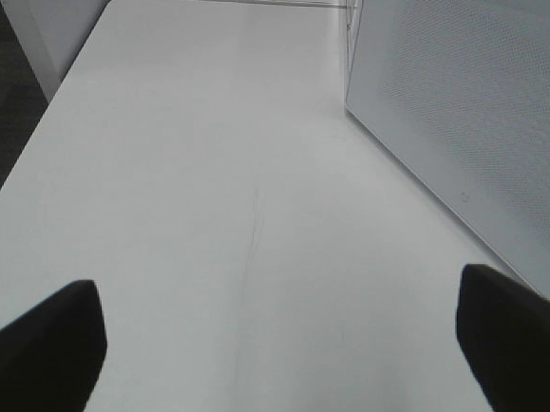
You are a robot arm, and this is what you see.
Seen from the camera, which is farther off, pixel (333, 290) or pixel (545, 57)?
A: pixel (333, 290) B: pixel (545, 57)
A

Seen from the camera, which is farther off, pixel (142, 195) or pixel (419, 315)?
A: pixel (419, 315) B: pixel (142, 195)
B

Seen from the camera, which is farther off, pixel (102, 233) or pixel (47, 3)?
A: pixel (47, 3) B: pixel (102, 233)
A

What's the camera depth reading for pixel (418, 264)?
A: 12 cm B: 42 cm C: 79 cm D: 22 cm
B

